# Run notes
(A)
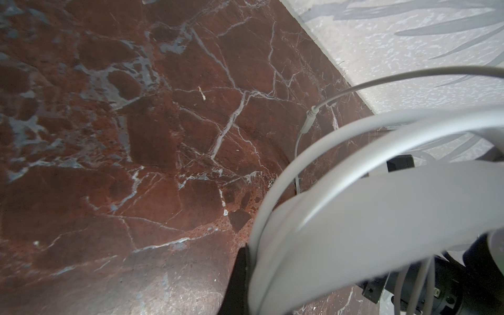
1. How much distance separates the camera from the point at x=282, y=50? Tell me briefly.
It's 9.5 in away.
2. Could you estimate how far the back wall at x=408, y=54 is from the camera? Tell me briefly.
About 13.7 in from the camera.
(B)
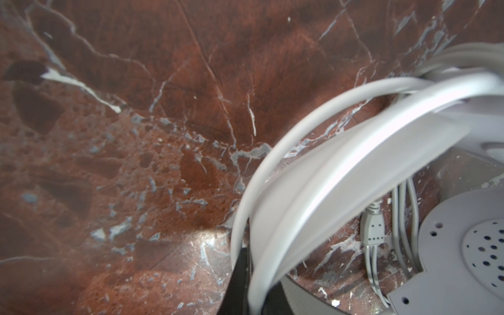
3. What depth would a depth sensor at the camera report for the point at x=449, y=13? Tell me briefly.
Looks like 4.3 in.
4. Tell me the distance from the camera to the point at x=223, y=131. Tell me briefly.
About 3.6 in from the camera.
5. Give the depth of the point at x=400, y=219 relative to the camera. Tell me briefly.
Roughly 5.6 in.
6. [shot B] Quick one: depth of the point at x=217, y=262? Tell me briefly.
It's roughly 4.3 in from the lens.
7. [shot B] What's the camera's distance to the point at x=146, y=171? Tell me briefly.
I'd estimate 3.4 in.
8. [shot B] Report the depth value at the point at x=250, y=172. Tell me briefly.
Close to 4.0 in.
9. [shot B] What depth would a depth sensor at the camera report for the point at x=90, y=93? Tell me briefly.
Approximately 2.9 in.
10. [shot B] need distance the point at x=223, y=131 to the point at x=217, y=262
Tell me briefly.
Roughly 3.0 in.
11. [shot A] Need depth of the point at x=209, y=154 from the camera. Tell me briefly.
Close to 6.8 in.
